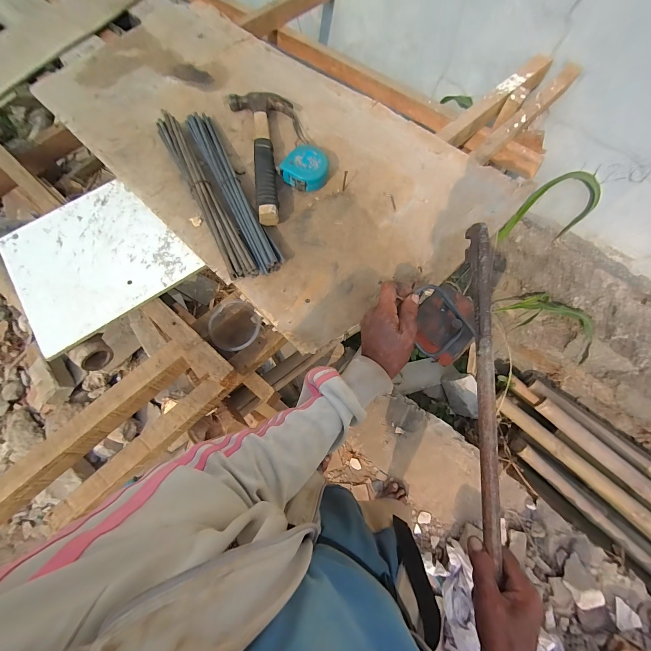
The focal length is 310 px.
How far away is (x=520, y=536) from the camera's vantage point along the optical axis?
3.791 feet

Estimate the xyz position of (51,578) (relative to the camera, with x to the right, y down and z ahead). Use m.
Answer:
(-0.131, 0.121, 0.149)

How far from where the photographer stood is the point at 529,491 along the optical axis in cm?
127.2

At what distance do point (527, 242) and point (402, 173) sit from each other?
92.8 cm

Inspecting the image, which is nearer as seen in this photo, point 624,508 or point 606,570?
point 606,570

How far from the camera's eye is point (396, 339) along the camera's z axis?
0.408 meters

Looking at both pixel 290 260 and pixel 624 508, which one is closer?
pixel 290 260

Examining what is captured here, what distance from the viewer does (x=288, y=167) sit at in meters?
0.556

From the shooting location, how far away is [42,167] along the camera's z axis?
0.898 meters

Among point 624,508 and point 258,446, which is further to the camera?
point 624,508

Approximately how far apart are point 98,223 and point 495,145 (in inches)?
34.45

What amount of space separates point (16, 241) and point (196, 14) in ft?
2.410

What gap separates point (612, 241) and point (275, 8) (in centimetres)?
136.5

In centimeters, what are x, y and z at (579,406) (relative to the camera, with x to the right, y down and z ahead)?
(126.5, 40.6, 154.4)

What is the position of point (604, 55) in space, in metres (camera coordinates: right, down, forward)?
(0.680, -0.660, 0.756)

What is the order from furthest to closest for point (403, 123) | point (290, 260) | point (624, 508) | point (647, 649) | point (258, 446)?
point (624, 508)
point (647, 649)
point (403, 123)
point (290, 260)
point (258, 446)

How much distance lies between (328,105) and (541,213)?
93.3 cm

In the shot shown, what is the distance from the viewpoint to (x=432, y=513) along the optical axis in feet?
4.025

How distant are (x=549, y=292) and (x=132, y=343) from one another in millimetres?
1826

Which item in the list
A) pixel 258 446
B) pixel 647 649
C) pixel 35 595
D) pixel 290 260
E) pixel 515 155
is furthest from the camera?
pixel 647 649

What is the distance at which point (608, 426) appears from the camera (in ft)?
4.967

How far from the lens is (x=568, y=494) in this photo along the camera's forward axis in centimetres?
134.8

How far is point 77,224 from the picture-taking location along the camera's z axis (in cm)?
58.9
